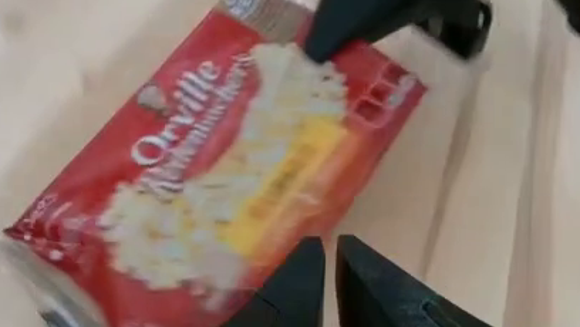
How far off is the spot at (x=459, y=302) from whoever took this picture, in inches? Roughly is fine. 9 in
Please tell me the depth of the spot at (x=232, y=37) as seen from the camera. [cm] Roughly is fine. 19 cm
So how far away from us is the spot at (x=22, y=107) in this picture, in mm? 212 mm
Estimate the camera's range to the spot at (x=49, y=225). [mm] 149 mm
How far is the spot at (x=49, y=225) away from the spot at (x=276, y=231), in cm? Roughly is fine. 7 cm
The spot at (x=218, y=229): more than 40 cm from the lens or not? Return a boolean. false
